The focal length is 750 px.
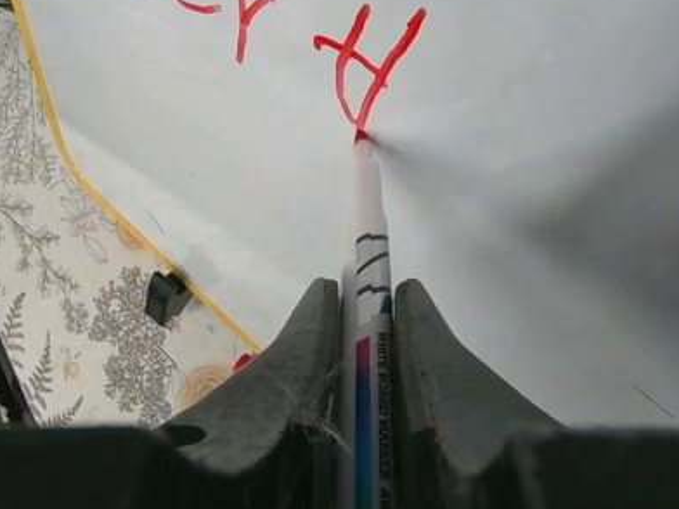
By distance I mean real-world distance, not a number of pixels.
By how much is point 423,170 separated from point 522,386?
0.07m

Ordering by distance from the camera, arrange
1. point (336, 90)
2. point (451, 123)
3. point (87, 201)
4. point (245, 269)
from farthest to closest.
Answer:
point (87, 201) → point (245, 269) → point (336, 90) → point (451, 123)

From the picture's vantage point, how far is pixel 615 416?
7.39 inches

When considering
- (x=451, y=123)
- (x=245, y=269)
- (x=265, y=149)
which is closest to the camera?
(x=451, y=123)

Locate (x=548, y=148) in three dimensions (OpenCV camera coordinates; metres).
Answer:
(0.042, -0.021, 0.146)

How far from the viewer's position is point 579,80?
13.0 cm

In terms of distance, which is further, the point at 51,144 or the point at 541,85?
the point at 51,144

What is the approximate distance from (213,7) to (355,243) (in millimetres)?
90

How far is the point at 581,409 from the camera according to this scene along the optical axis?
0.20m

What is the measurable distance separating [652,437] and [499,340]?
0.17 meters

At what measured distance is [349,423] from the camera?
11.5 centimetres

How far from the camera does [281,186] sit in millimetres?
239

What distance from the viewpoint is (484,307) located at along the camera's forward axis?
0.649 feet

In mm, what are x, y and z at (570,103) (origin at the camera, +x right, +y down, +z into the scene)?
(43, -28, 135)

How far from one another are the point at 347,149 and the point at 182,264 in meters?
0.18

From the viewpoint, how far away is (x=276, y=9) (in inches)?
7.23

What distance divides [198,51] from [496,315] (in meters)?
0.12

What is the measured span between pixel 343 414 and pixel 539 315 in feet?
0.27

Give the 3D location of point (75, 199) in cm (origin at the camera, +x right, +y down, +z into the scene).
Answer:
(-15.0, -3.2, 43.1)

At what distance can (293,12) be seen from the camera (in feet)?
0.59

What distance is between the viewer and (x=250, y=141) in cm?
23.5

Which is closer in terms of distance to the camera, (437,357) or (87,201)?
(437,357)

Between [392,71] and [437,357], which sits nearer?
[437,357]
